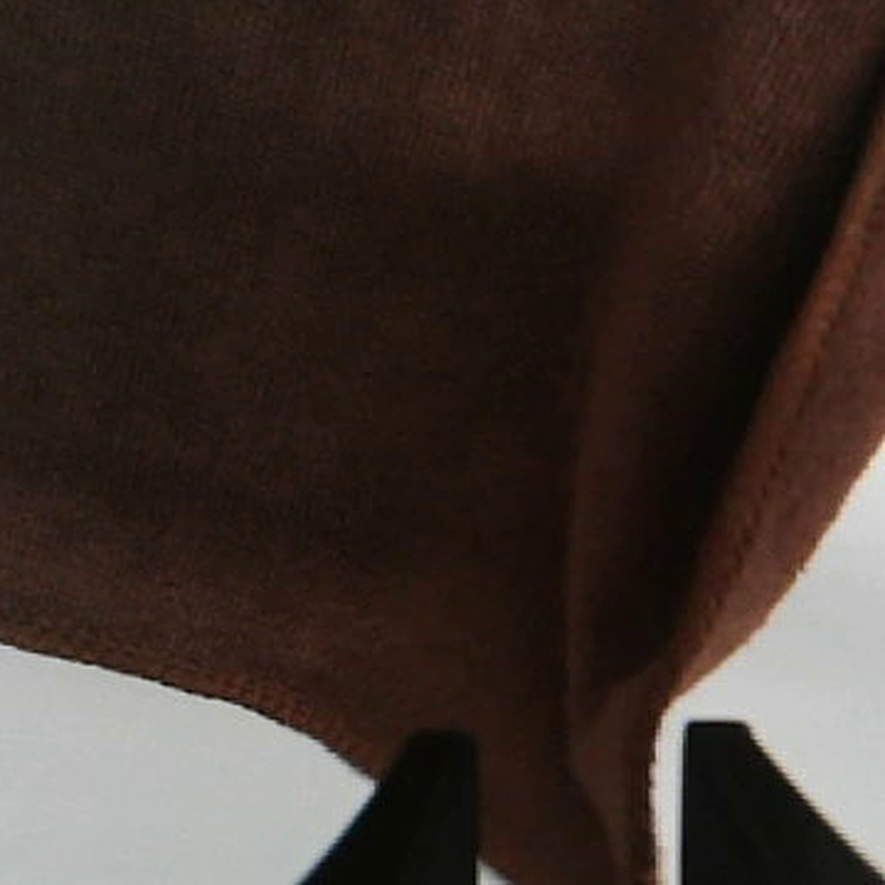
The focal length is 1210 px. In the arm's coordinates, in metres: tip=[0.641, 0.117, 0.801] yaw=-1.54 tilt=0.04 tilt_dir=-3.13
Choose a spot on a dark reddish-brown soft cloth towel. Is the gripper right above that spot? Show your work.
Dark reddish-brown soft cloth towel: at (363, 351)
Spot straight below the gripper: (559, 550)
Offset right in the picture: about -0.028 m
Offset up in the picture: about 0.028 m
Picture right, in the arm's axes = (cos(yaw), sin(yaw)) = (cos(-1.54), sin(-1.54)) = (0.031, -1.000)
Picture up, in the arm's axes = (-sin(yaw), cos(yaw)) = (1.000, 0.031)
Move = offset right * picture right + offset up * picture up = -0.028 * (0.031, -1.000) + 0.028 * (1.000, 0.031) = (0.027, 0.029) m
Goal = tip + move = (0.641, 0.117) + (0.027, 0.029) = (0.668, 0.146) m
Length of the move = sqrt(0.027^2 + 0.029^2) = 0.040 m
Lined up (within 0.02 m)? 0.040 >= 0.02, so no
